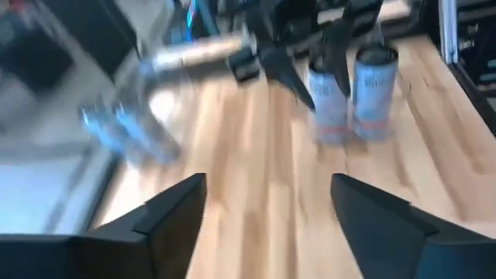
### In the gripper's camera frame: up or down to point at the can at (376, 62)?
Shift up, then it points at the can at (376, 62).

### Left/right offset of the can at (376, 62) with respect to the end effector?
Around 15.7 cm to the right.

### 10 cm forward along the gripper axis — would that still leave it short of the can at (376, 62)?
yes

